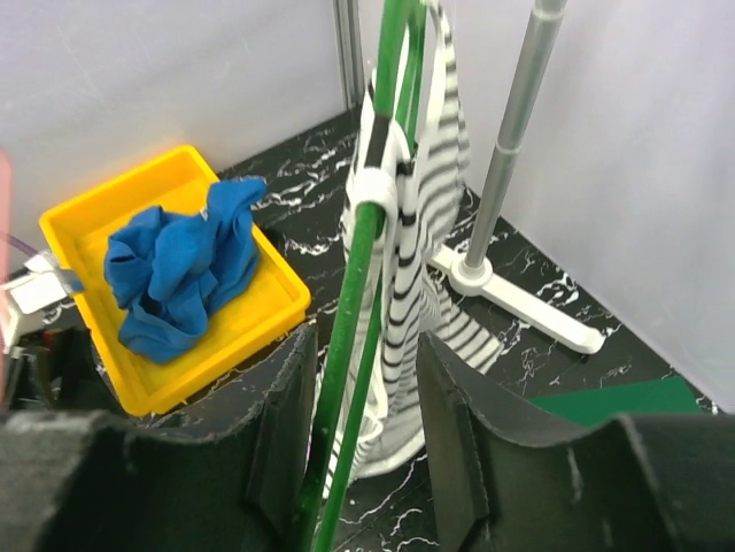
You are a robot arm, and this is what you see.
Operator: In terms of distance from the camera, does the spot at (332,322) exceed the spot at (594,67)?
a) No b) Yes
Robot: b
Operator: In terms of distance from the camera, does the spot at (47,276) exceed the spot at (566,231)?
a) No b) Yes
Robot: a
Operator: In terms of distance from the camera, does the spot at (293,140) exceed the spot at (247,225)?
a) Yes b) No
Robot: a
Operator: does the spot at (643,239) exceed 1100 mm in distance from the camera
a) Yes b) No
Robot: b
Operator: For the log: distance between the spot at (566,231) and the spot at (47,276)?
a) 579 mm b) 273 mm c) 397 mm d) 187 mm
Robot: a
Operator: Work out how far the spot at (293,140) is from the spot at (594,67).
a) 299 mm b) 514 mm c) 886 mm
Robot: b
